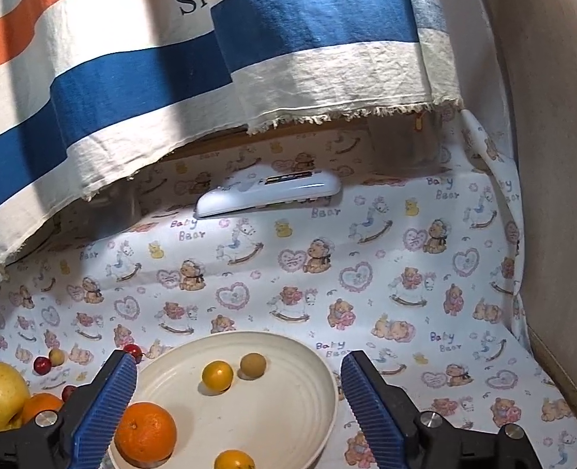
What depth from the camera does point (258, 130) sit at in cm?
24.7

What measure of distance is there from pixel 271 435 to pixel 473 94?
398 mm

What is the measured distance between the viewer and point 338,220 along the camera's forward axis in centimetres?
30.4

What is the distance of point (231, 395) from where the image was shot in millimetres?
256

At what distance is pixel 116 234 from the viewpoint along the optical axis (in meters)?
0.325

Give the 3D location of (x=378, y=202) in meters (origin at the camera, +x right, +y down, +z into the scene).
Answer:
(0.088, -0.032, 0.301)

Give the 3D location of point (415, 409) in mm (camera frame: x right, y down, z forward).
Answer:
(38, 47, 74)

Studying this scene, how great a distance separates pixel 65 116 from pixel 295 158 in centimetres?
27.3

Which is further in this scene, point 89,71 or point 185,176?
point 185,176

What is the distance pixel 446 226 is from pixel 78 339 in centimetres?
47.8

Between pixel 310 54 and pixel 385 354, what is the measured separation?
0.909 ft

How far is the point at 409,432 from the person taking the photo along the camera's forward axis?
6.4 cm

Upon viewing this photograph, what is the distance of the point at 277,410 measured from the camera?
235 mm

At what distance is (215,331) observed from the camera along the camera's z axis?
344mm

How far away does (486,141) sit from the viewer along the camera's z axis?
0.283 metres

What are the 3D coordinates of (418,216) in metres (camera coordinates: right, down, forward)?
(0.135, -0.021, 0.309)

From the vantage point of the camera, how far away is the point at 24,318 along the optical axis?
1.101ft

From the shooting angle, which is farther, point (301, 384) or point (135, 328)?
point (135, 328)

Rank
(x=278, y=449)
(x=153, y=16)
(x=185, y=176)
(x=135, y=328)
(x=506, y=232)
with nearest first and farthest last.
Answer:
(x=278, y=449) → (x=153, y=16) → (x=506, y=232) → (x=135, y=328) → (x=185, y=176)

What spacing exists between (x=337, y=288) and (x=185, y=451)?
219 mm

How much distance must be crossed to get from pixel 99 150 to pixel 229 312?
0.215 meters

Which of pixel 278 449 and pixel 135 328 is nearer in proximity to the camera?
pixel 278 449

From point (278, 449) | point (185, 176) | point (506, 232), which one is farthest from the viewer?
point (185, 176)
